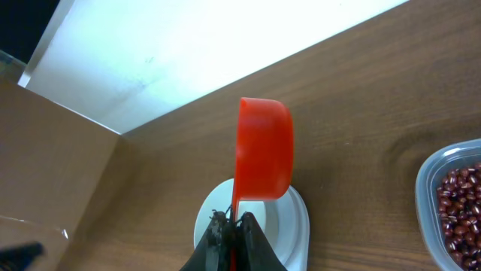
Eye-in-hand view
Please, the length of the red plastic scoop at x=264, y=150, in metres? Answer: Around 0.047m, longest side.
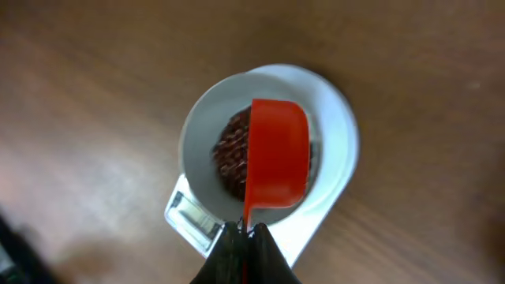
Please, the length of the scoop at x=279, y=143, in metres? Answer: Around 0.044m, longest side.
